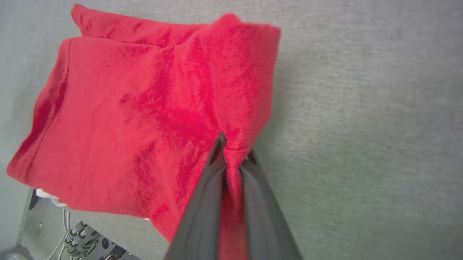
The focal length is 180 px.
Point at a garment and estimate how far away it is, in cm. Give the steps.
Pixel: (144, 108)
Edges: (118, 213), (174, 24)
Size in the image = sqrt((174 - 118)^2 + (213 - 24)^2) = 197 px
Physical size: about 15.9 cm
Depth = focal length * physical size / size in the image = 180 * 15.9 / 197 = 14.5 cm
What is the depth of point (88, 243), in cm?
45.5
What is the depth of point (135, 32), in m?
0.153
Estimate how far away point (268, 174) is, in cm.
11.6
